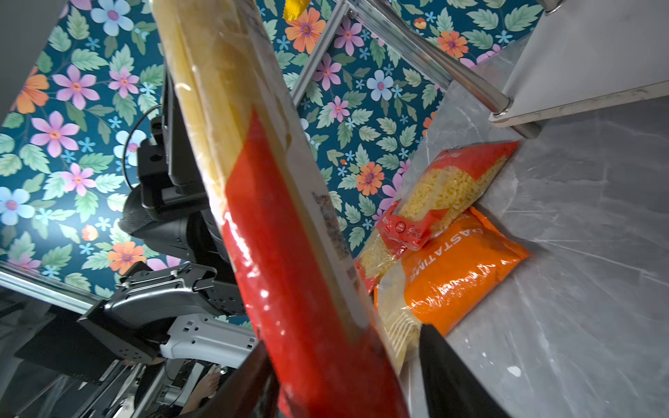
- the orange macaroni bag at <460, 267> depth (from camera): 30.1 cm
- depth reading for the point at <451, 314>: 30.9 cm
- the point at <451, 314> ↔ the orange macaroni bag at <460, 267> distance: 6.1 cm
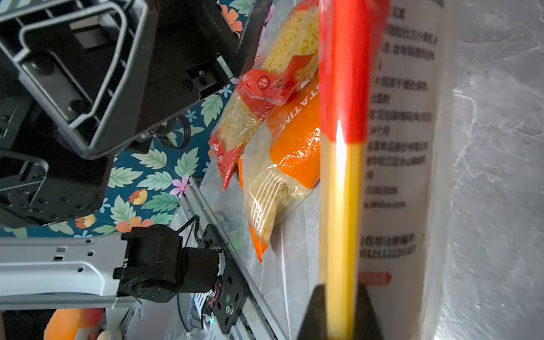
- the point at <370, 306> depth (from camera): 7.1 cm
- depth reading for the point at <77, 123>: 15.1 cm
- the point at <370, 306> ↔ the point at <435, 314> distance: 20.9 cm
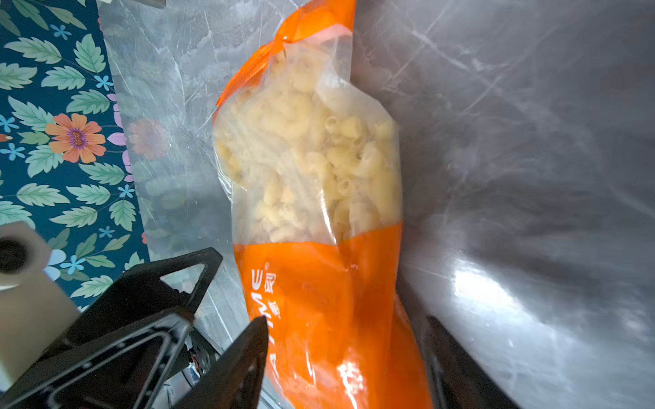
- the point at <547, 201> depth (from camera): 9.8 cm
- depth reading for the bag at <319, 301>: 12.0 cm
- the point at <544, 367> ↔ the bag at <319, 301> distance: 11.0 cm
